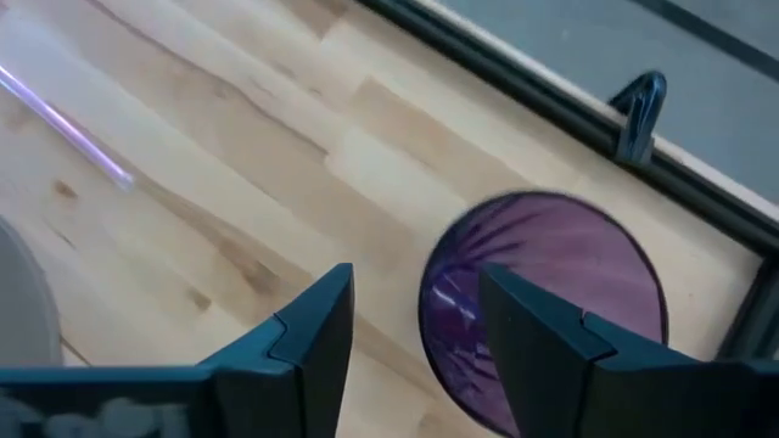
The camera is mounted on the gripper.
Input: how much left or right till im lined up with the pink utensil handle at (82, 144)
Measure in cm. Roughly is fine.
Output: 26 cm left
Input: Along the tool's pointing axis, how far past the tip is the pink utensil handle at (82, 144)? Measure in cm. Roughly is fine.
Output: approx. 22 cm
